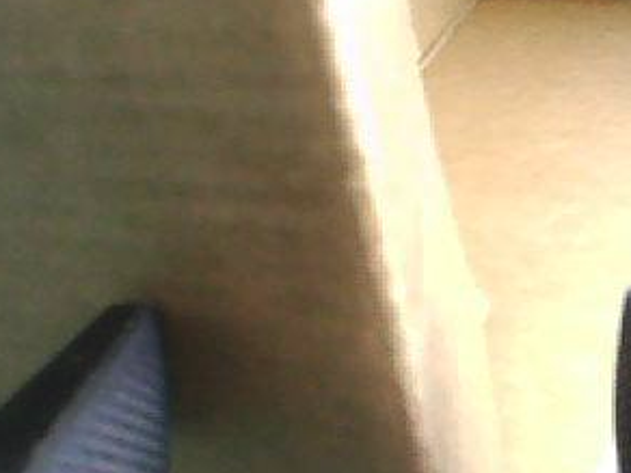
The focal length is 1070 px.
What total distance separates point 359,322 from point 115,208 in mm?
29

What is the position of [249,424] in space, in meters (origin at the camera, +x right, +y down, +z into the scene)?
(-0.007, 0.020, 0.121)

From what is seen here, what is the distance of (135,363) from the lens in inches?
4.23

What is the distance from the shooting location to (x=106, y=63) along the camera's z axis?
104 mm

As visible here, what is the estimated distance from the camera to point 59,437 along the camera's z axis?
0.298 feet

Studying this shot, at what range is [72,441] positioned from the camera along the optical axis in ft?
0.302

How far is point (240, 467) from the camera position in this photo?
12.6cm

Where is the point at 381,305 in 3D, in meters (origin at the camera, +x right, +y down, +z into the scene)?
(0.006, 0.007, 0.104)

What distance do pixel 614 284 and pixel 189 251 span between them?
12.1 cm

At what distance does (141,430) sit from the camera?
0.362 ft

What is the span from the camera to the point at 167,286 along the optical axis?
116 millimetres

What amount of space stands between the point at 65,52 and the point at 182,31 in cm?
1.5

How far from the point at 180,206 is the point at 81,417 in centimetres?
2.4

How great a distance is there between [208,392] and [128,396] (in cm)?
1.7

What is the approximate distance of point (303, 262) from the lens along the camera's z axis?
0.344 ft

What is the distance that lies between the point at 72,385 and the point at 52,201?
0.087 ft

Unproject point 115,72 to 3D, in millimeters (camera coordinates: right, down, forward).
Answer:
(-19, -16, 104)

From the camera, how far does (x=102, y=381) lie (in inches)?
3.94
